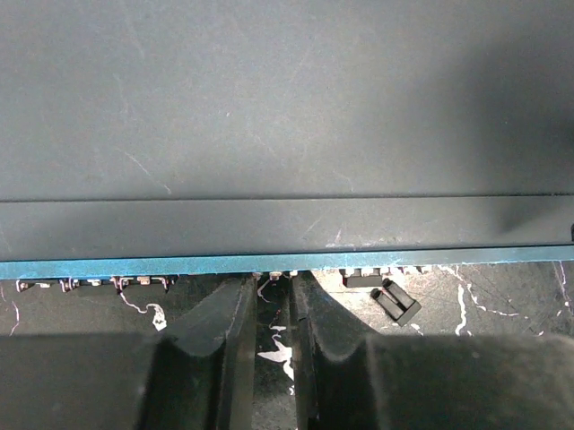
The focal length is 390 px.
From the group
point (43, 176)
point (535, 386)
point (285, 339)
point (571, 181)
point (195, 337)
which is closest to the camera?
point (535, 386)

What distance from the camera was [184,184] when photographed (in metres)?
0.104

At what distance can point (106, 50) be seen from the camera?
100 millimetres

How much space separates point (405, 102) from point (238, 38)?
1.97 inches

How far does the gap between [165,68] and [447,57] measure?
3.12 inches

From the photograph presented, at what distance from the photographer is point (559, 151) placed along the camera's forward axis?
4.67 inches

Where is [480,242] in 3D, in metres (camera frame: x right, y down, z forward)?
(0.058, 0.008, 0.117)

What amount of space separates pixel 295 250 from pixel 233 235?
0.71 inches

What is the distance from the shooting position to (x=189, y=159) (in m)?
0.104

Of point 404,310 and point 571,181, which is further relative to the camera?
point 404,310

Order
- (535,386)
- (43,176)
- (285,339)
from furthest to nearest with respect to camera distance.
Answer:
(285,339) > (43,176) > (535,386)

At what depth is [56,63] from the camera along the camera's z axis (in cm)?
9.8

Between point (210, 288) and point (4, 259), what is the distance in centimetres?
7.0

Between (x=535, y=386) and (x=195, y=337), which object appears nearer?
(x=535, y=386)

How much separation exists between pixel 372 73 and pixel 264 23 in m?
0.033

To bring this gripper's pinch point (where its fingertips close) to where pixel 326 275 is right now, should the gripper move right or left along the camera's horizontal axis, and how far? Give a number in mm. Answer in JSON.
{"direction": "right", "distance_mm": 21}

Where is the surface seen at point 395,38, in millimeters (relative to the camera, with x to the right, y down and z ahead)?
(31, -50, 110)

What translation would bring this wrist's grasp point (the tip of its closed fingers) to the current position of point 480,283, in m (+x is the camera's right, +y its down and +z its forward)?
(0.087, 0.010, 0.016)

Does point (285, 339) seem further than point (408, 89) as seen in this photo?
Yes

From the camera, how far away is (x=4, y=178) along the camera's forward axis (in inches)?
3.87

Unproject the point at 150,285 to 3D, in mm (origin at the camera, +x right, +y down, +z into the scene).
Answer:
(-52, 27, 147)

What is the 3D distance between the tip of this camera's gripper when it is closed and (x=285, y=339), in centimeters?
3.2

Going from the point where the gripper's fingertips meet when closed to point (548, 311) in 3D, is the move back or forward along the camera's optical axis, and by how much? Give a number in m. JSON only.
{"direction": "forward", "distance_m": 0.021}

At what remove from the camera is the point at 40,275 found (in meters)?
0.101

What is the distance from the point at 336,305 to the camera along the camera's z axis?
0.318 feet

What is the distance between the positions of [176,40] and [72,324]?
11.0 cm

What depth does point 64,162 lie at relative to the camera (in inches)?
3.93
